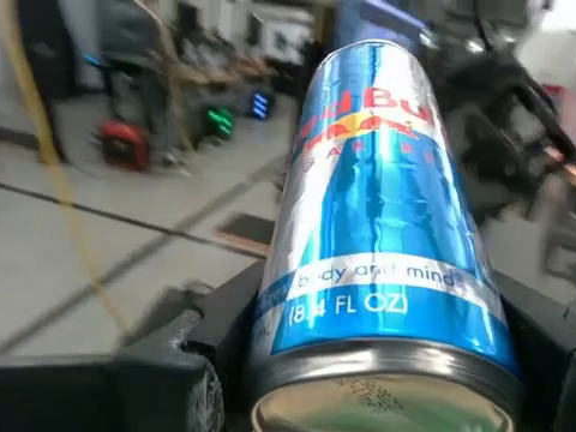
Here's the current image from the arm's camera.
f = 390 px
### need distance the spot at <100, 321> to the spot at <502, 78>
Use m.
2.080

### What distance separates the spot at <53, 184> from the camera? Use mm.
3314

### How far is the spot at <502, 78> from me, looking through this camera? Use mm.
251

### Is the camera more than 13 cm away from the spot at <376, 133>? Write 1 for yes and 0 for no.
0

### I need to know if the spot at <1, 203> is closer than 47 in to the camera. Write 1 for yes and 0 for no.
0

